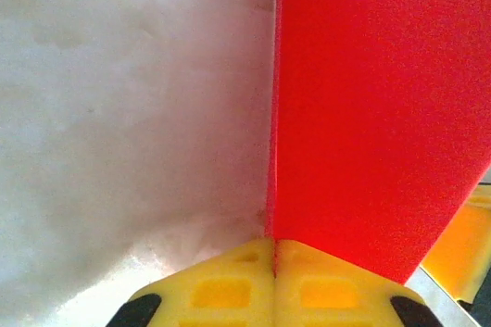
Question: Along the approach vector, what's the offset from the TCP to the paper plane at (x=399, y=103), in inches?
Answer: About 1 in

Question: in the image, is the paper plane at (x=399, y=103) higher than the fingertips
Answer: Yes

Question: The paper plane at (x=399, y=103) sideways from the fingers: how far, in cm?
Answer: Right: 4 cm

